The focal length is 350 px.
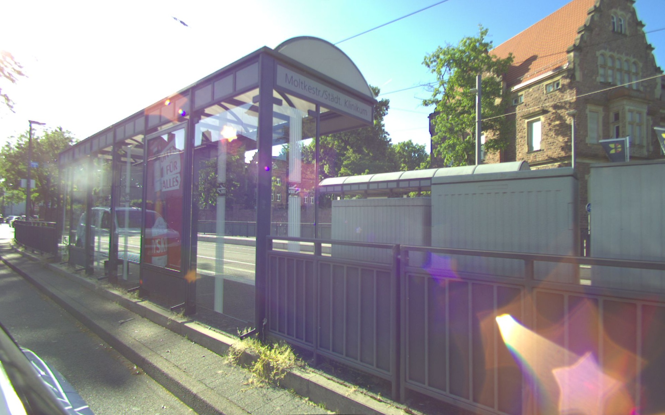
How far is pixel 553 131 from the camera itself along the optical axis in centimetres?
2620

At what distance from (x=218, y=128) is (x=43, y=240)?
30.5 ft

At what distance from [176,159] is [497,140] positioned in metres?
27.2

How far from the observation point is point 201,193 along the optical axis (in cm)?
434

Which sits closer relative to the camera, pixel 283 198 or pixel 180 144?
pixel 180 144

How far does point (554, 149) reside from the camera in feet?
85.7

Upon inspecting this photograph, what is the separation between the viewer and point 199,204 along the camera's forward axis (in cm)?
417

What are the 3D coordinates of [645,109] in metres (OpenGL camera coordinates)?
(23.42, 6.97, -25.45)

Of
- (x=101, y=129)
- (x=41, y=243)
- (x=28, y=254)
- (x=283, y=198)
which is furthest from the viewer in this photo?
(x=283, y=198)

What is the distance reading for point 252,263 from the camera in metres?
11.3

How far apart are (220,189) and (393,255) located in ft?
32.0

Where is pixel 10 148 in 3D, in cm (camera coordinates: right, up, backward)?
(-3943, 695, -4304)

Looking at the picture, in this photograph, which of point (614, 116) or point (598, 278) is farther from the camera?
point (614, 116)

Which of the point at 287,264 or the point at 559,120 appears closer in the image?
the point at 287,264

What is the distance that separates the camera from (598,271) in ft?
28.2

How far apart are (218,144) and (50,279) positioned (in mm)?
6090

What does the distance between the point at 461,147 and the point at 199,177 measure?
25289mm

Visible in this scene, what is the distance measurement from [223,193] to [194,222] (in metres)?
0.87

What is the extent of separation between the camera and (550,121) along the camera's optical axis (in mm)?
26535

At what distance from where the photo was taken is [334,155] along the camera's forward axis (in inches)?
1717

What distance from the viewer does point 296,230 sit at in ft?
11.3

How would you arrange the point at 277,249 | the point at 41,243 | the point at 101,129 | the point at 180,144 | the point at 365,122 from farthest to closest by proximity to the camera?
the point at 277,249 → the point at 41,243 → the point at 101,129 → the point at 365,122 → the point at 180,144

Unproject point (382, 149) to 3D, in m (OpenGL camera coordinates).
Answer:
(8.36, 8.38, -52.12)
